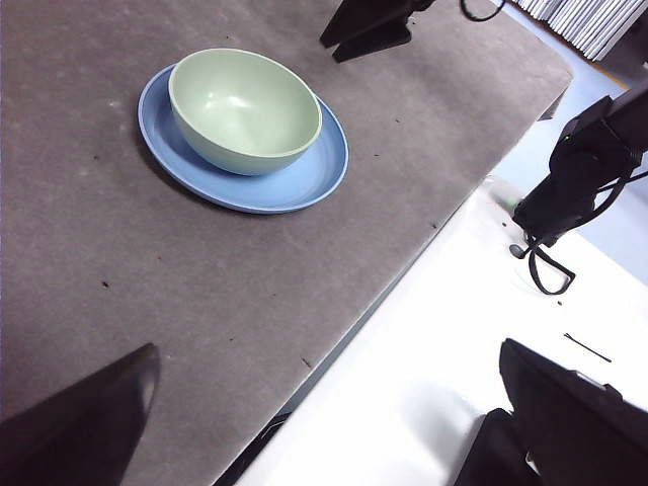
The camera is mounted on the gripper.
<question>My fingers need to get to the bowl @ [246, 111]. Left or right, up or down, forward or back, by how much each? Report lengths in centimetres.</question>
<answer>left by 8.8 centimetres; up by 3.2 centimetres; forward by 38.3 centimetres</answer>
<question>For alignment with the blue plate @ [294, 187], is a left correction of the hand required?</question>
<answer>yes</answer>
<question>If we only count the gripper's forward direction, how far is the blue plate from the fingertips? Report lengths in centimetres.</question>
<answer>33.8 centimetres</answer>
